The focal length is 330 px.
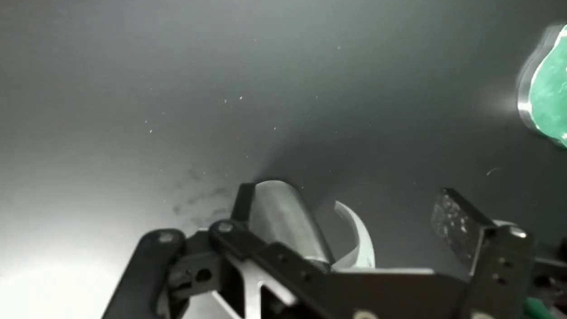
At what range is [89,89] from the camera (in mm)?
400

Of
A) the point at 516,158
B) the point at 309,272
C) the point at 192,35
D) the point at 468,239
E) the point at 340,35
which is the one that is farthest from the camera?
the point at 516,158

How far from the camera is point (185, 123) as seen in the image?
1.414 ft

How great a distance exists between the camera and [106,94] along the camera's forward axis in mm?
405

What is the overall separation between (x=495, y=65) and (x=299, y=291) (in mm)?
541

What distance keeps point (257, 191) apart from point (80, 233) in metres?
0.242

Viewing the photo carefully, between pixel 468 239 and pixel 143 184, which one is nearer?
pixel 468 239

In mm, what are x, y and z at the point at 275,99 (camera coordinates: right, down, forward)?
(-11, -80, 444)

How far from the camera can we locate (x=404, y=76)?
0.468 metres

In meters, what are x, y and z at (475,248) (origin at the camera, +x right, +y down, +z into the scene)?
(0.074, 0.034, 0.128)

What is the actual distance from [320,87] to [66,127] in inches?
12.72

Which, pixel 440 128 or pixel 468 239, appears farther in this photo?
pixel 440 128

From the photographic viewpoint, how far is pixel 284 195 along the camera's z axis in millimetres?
418

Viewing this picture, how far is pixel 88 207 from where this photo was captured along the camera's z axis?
437 millimetres

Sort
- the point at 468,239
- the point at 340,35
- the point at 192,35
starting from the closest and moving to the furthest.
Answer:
1. the point at 468,239
2. the point at 192,35
3. the point at 340,35

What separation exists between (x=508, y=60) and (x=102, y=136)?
57.7 cm

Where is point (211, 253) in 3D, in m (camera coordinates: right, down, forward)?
(-0.024, 0.031, 0.111)

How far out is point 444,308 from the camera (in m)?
0.083

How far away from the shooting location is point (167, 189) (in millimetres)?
450

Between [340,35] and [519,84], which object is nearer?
[340,35]

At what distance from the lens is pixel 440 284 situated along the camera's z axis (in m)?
0.092

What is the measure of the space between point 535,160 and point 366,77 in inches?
13.10
